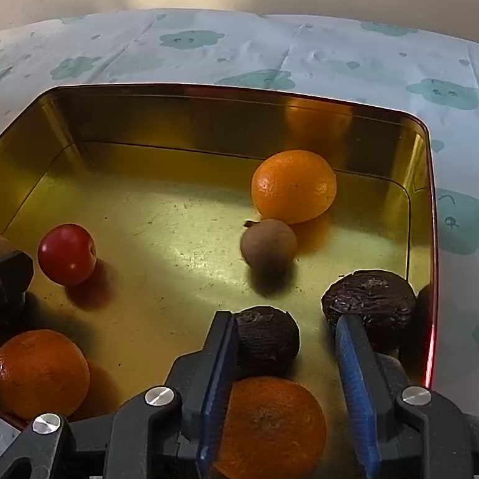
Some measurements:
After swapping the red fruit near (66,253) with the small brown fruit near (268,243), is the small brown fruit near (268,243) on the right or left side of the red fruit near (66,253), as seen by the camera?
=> left
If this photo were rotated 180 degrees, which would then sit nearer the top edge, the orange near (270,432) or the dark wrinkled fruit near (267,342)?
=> the orange
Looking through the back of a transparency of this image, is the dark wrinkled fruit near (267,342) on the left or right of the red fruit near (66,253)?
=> left
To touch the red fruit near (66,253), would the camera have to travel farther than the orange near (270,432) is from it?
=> yes
